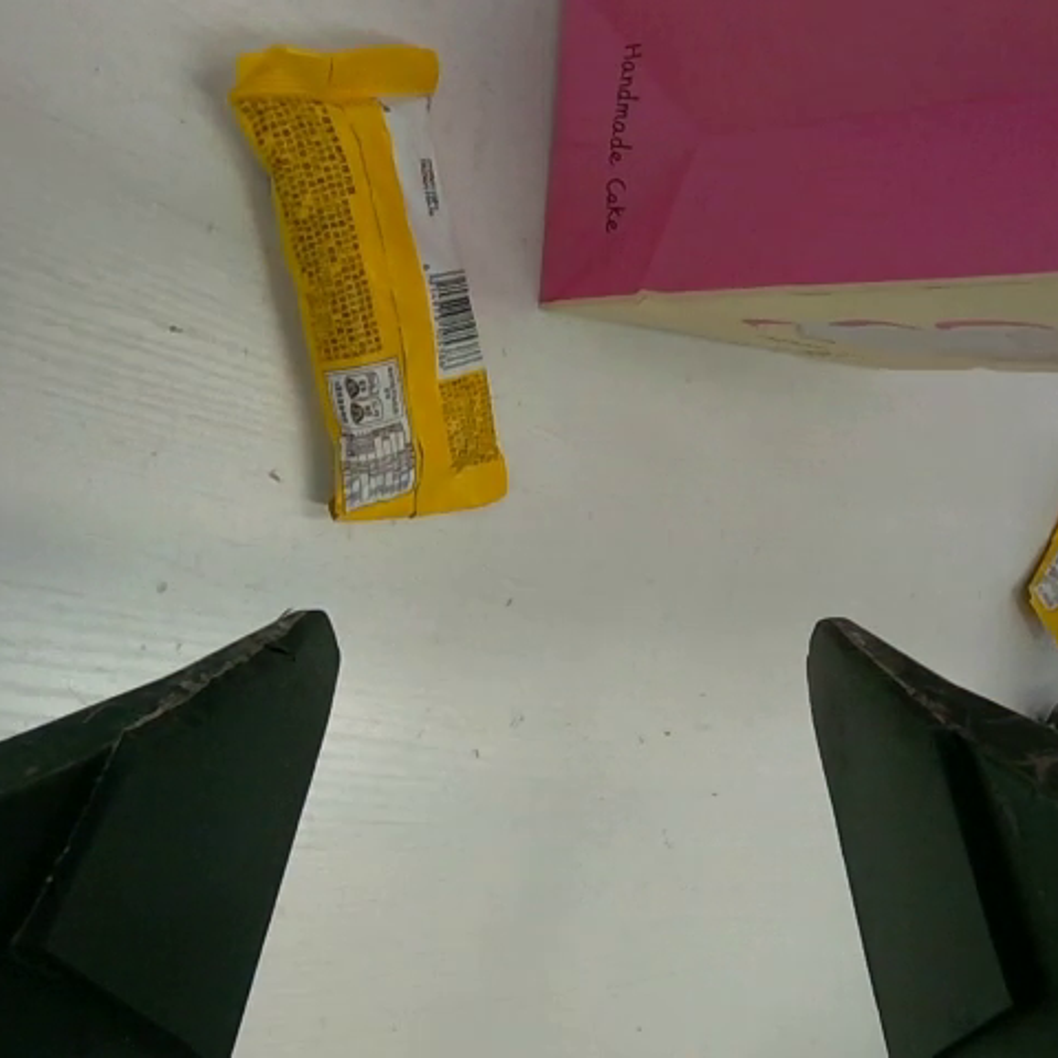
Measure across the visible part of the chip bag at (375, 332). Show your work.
Real size ≈ 12.8 cm
Endpoints: (329, 55), (407, 516)
Size in the image = √((407 − 329)² + (516 − 55)²) = 468 px
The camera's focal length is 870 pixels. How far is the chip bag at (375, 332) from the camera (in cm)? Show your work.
Distance = focal length × real size / size in the image = 870 × 12.8 / 468 = 23.8 cm
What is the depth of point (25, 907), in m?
0.072
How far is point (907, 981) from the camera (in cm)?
10.2
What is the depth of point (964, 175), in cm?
18.6
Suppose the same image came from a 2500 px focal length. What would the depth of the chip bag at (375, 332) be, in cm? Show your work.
Distance = focal length × real size / size in the image = 2500 × 12.8 / 468 = 68.4 cm
